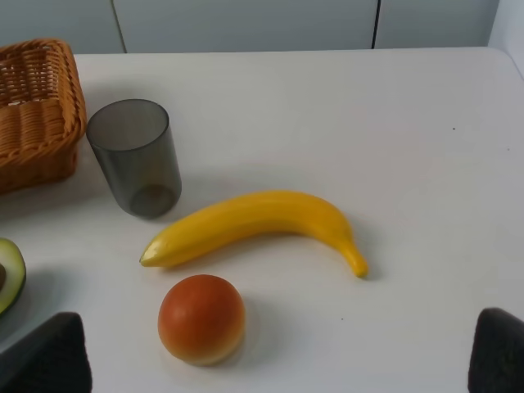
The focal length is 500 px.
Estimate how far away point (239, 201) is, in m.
0.45
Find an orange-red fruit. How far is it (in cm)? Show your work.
Pixel: (202, 317)
Opposite edges: (201, 275), (201, 365)
Span in the image = 365 − 275 = 90 px
True span ≈ 6.5 cm
Depth = focal length × true span / span in the image = 500 × 6.5 / 90 = 36.1 cm
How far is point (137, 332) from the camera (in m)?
0.41
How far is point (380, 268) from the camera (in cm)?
44.1
